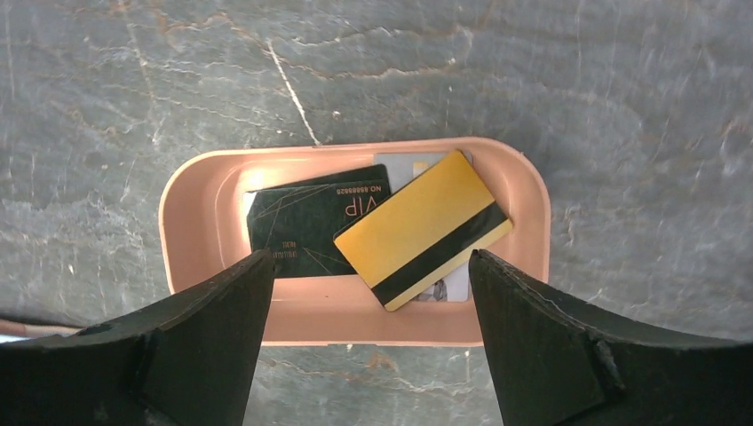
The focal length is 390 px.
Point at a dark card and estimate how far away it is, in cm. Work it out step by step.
Location: (297, 216)
Endpoints: (316, 185), (324, 275)
Size in pixels = √((324 - 316)² + (275 - 185)²) = 90 px
True size ≈ 5.3 cm
Depth = focal length × true size / size in pixels = 390 × 5.3 / 90 = 23.0 cm
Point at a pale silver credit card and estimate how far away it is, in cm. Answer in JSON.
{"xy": [406, 164], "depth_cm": 21.1}
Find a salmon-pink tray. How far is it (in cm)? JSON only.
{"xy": [328, 311], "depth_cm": 22.8}
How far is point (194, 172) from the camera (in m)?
0.197
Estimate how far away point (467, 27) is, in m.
0.202
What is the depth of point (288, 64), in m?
0.214
